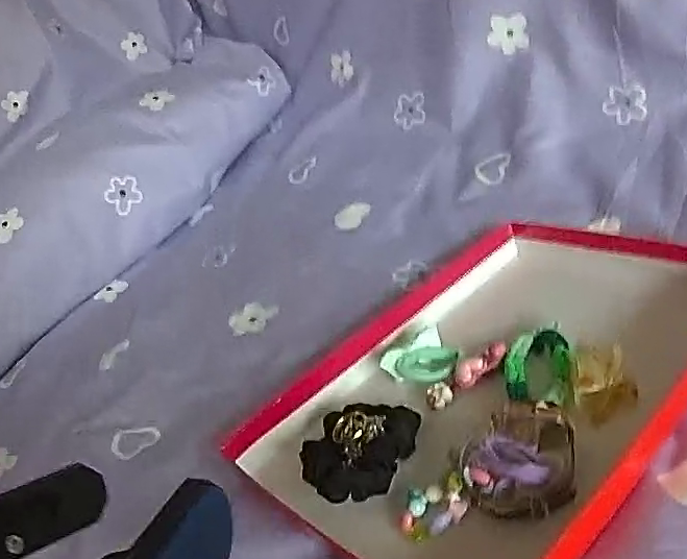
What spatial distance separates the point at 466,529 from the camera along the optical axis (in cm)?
28.5

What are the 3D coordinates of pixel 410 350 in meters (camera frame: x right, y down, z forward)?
(0.043, 0.046, 0.410)

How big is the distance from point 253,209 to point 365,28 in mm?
247

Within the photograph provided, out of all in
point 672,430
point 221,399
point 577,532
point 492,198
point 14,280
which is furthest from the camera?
point 14,280

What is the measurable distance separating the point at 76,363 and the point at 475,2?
20.74 inches

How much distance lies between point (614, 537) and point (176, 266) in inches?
21.44

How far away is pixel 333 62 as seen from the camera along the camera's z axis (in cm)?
77.7

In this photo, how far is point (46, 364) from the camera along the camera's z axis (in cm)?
58.5

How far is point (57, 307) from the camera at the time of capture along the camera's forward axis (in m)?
0.650

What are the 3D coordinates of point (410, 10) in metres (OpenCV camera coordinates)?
(0.063, -0.297, 0.666)

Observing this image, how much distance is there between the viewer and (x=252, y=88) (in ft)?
2.670

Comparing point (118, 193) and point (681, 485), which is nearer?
point (681, 485)

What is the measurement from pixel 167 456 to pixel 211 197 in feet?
1.487

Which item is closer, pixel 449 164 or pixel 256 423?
pixel 256 423

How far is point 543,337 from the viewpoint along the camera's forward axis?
0.384 metres

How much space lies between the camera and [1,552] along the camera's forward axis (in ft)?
0.468

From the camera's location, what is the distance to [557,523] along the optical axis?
26.6 cm

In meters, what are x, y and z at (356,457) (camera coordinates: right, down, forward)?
(0.005, 0.096, 0.340)

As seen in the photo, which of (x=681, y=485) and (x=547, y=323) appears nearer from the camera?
(x=681, y=485)

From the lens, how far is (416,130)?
0.672 m

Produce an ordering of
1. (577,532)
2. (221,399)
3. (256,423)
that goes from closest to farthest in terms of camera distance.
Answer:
(577,532) < (256,423) < (221,399)

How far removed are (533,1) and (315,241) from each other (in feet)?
1.048

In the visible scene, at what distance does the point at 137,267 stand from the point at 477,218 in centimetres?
39.8
